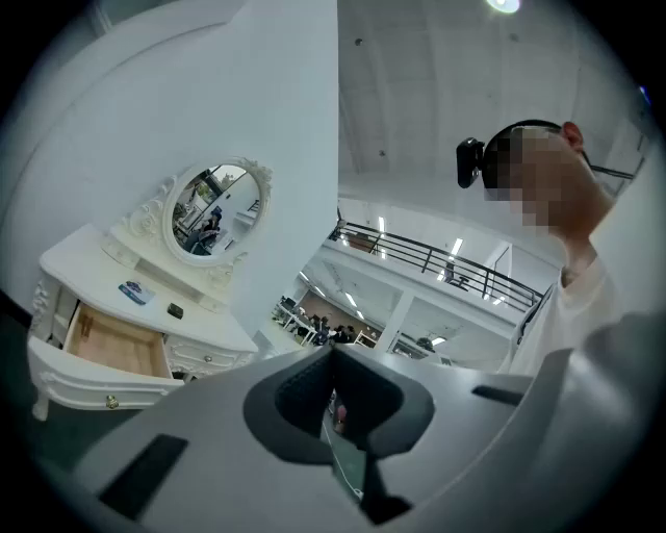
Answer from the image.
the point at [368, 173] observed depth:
4385 mm
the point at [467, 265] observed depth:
2826 mm
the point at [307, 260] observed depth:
1528 mm
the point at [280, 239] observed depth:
1145 mm
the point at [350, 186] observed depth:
5047 mm
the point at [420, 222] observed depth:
4383 mm
